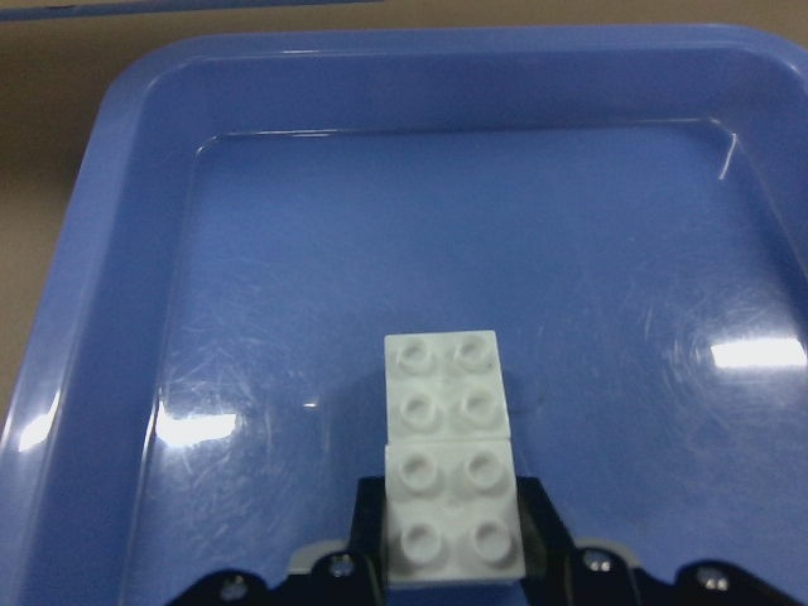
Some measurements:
Give the two-axis move, ignoring depth, that centers the gripper on the white blocks located at <450, 428>. (in meters)
0.001 m to the left, 0.026 m up
Tell me the distance between the camera and the white blocks located at <450, 428>. (in meters)
0.153 m
